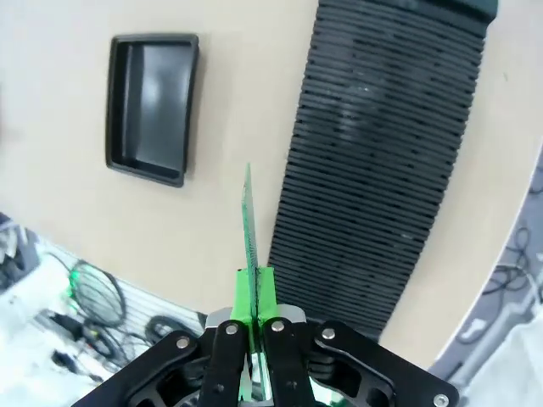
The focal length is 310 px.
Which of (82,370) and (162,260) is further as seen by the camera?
(82,370)

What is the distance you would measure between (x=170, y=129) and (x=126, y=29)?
0.549 ft

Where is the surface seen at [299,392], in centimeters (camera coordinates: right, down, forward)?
(0.7, 4.9, 7.2)

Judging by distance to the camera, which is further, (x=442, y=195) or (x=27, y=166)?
(x=27, y=166)

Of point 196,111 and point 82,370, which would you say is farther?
point 82,370

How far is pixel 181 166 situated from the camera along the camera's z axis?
36.4cm

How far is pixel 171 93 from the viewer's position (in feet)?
1.194

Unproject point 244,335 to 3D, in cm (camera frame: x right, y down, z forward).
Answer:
(-1.0, 4.3, 10.0)

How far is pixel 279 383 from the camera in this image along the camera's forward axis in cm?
7.5

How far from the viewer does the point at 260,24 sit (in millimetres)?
306

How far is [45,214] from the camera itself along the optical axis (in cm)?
54.1

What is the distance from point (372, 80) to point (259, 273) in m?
0.241

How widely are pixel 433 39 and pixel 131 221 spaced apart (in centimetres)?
48.9

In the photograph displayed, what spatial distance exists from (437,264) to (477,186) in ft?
0.367

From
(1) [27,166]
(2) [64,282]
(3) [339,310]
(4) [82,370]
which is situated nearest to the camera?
(3) [339,310]

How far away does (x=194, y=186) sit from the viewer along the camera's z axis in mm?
407

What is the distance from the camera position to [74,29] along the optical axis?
1.199 ft

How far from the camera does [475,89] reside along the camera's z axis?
267 mm

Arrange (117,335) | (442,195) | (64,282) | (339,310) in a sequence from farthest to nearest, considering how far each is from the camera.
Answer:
(117,335) > (64,282) > (339,310) > (442,195)

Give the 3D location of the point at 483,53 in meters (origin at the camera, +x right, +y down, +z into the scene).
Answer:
(0.232, -0.172, 0.251)

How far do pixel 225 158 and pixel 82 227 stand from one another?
0.345m

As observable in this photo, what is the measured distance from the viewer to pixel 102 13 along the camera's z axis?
1.135 ft

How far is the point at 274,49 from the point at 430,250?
0.998 ft
